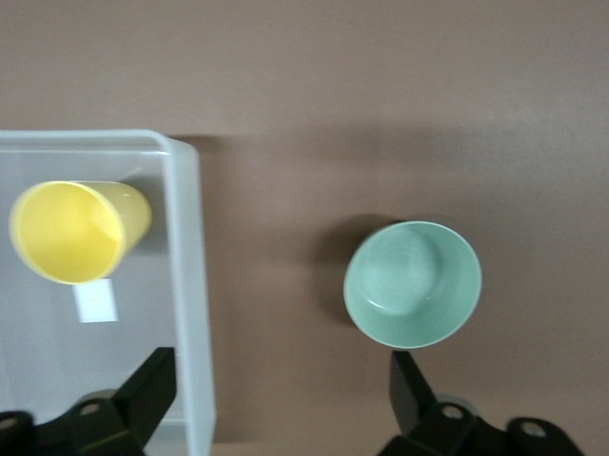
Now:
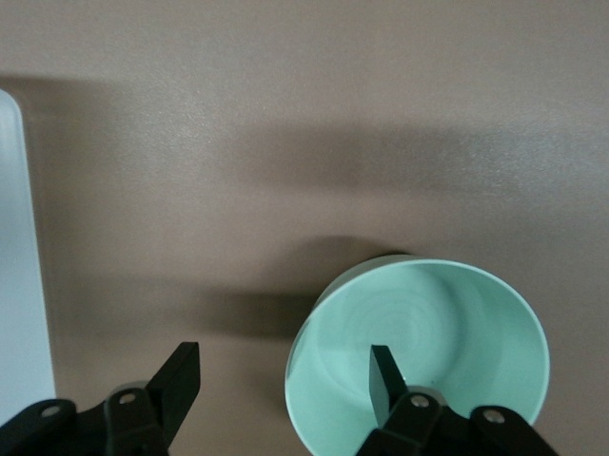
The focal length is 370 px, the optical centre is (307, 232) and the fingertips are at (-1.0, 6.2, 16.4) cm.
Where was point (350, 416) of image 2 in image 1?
[378, 317]
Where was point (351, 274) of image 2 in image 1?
[374, 231]
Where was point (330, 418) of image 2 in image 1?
[369, 318]
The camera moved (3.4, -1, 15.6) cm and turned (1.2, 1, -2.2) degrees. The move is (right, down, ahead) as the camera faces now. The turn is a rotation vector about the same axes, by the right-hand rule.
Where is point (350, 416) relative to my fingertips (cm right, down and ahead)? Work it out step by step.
In image 1: (378, 317)
Lens distortion: small
With the camera's turn undone = (378, 317) rotated by (-1.2, -1, 2.2) degrees = (368, 327)
Parallax in y = 327 − 416 = -89 px
Pixels from centre = 327 − 232 = 95 px
Depth = (focal length × move down − pixels from centre × move ahead) / parallax = (370 × (-1) − 95 × 15.6) / (-89) = (-370 − 1482) / (-89) = -1852 / (-89) = 20.8 cm
Right of the camera ≈ 2.4 cm
Down from the camera ≈ 10.5 cm
From the fingertips = (right, down, depth) − fingertips = (2.4, 10.5, 20.8) − (-1.0, 6.2, 16.4) = (3.4, 4.3, 4.4) cm
Would closing now pinch that exact spot? no
